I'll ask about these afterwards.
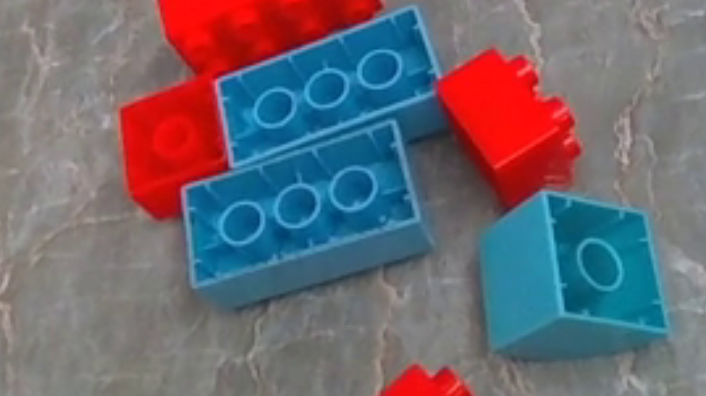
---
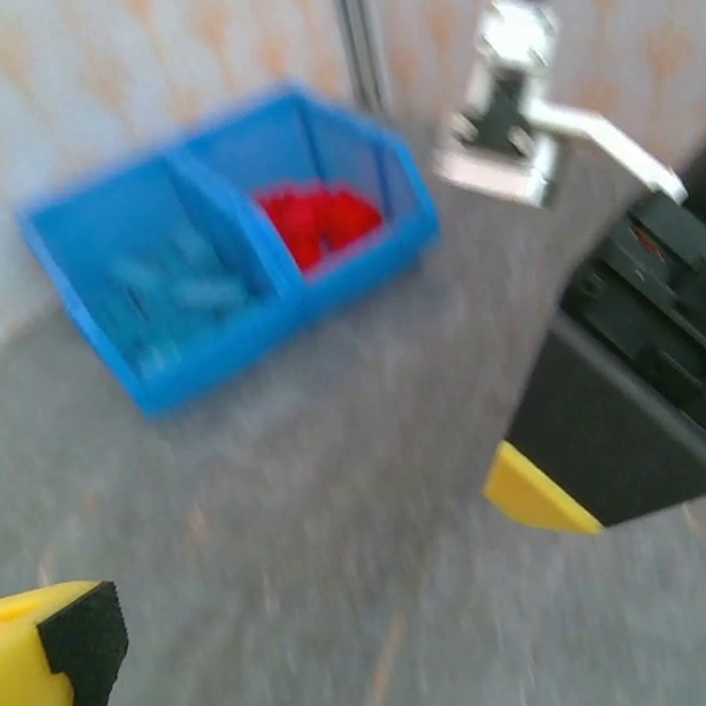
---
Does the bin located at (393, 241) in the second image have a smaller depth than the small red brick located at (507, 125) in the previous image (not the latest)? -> no
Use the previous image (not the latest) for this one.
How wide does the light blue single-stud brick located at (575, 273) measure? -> 1.7 inches
